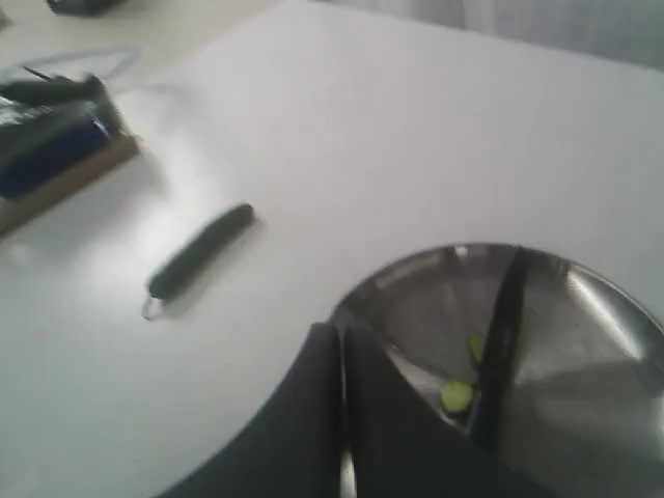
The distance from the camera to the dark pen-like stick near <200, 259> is 545 millimeters.
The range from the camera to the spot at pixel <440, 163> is 568 millimeters.
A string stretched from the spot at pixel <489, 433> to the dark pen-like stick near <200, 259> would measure 332 millimeters.
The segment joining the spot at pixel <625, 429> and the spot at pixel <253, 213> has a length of 406 millimeters.
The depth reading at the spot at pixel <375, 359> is 93 millimeters.
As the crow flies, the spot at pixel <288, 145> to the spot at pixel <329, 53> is 269 millimeters.
